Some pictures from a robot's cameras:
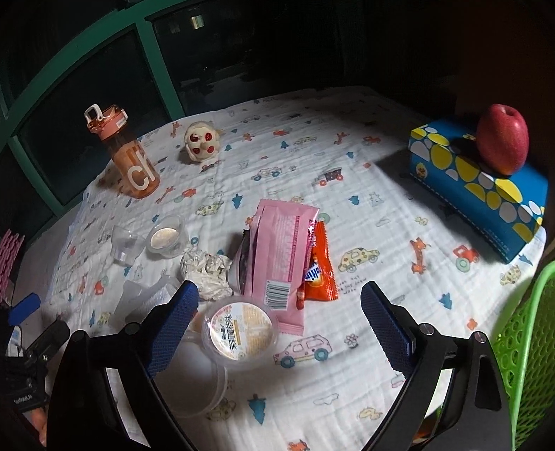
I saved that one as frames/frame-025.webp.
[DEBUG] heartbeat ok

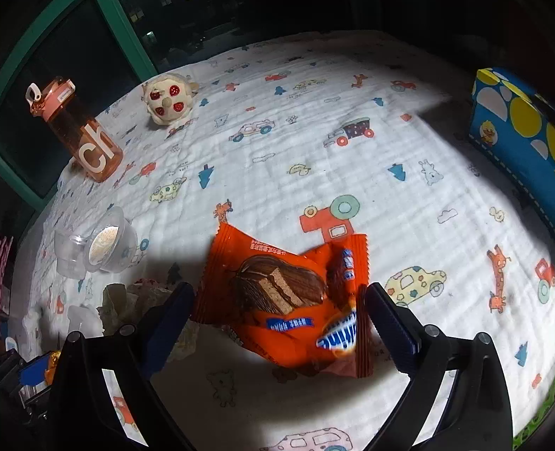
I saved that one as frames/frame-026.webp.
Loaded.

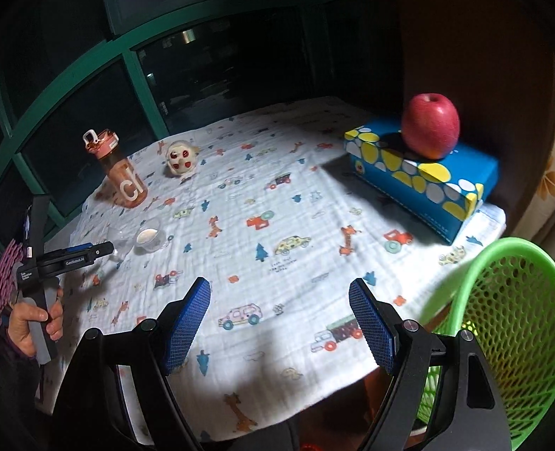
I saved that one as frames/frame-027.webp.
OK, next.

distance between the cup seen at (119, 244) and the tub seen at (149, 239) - 12.9 cm
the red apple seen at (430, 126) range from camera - 18.2 cm
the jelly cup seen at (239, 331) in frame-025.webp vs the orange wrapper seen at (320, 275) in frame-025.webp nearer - the jelly cup
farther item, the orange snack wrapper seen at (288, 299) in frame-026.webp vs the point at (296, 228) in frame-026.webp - the point at (296, 228) in frame-026.webp
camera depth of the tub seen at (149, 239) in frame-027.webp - 32.9 cm
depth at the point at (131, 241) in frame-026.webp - 17.7 cm
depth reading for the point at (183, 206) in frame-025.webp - 35.8 cm
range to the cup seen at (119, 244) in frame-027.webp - 37.6 cm
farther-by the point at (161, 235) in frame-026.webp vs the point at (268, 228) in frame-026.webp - 2.4 cm
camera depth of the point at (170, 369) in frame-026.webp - 11.7 cm
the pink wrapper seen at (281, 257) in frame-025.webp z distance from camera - 19.1 cm
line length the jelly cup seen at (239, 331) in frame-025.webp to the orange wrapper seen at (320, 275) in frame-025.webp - 9.2 cm
